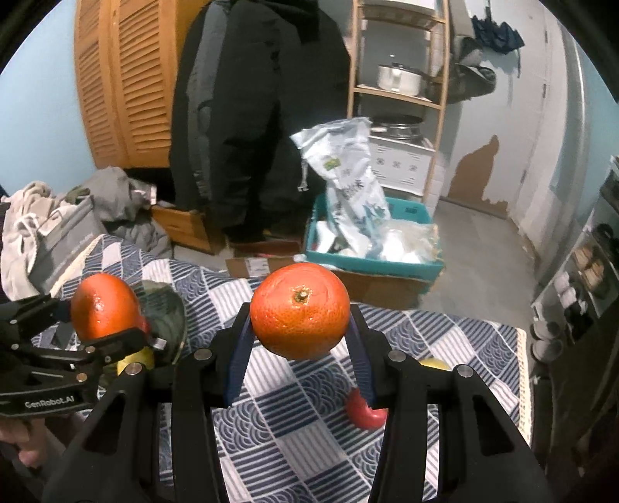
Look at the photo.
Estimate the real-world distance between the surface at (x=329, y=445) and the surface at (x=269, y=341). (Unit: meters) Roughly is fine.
0.29 m

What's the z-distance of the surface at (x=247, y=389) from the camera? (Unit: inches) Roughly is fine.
12 in

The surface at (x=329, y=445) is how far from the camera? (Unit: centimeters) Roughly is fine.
25 cm

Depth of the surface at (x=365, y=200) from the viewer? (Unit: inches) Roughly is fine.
24 in

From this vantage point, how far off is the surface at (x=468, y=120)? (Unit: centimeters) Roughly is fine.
105 cm

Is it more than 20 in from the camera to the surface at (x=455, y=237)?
yes

